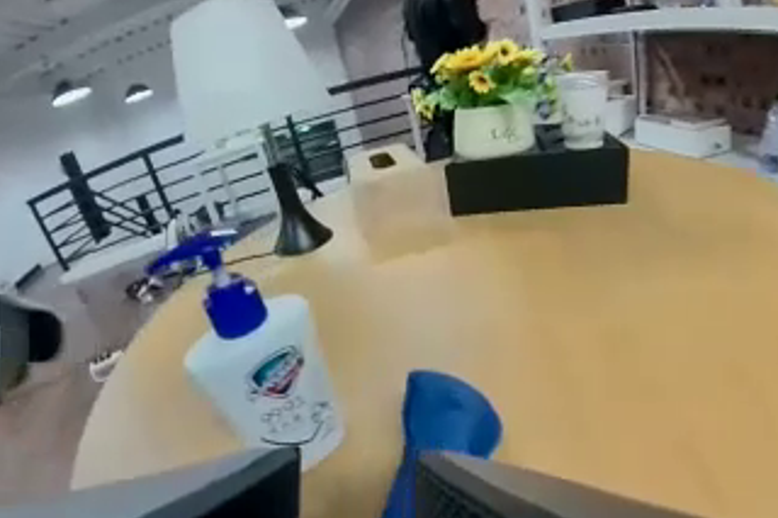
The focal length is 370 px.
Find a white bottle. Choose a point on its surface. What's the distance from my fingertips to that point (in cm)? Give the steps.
Where the fingertips would meet: at (337, 446), depth ~ 10.7 cm
White bottle: at (256, 363), depth ~ 18.2 cm
Ahead = object depth - fingertip depth = 18.2 - 10.7 = 7.5 cm
Right of the fingertips ~ -4.6 cm
Down from the fingertips ~ -0.7 cm
Total distance = sqrt(ahead**2 + right**2 + down**2) = sqrt(7.5**2 + (-4.6)**2 + (-0.7)**2) = 8.8 cm
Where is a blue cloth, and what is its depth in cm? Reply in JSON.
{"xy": [446, 417], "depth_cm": 20.9}
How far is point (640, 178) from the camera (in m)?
0.485
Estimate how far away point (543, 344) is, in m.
0.273
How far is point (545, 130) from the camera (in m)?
0.541
